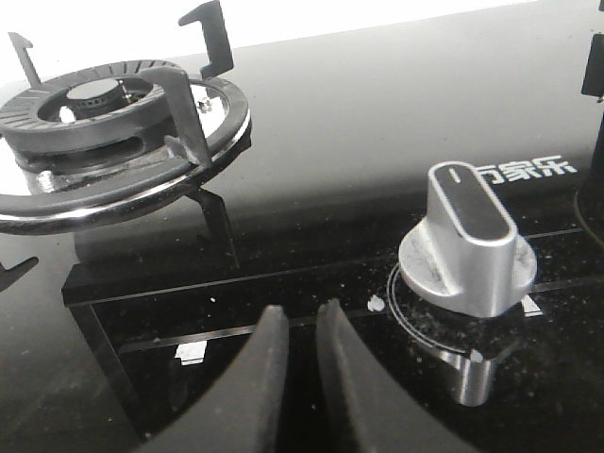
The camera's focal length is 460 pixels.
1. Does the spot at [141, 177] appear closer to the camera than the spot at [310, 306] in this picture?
No.
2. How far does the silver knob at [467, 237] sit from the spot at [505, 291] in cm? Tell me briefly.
About 2.1 centimetres, straight-line.
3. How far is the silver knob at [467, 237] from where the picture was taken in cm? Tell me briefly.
That's 12.7 centimetres.
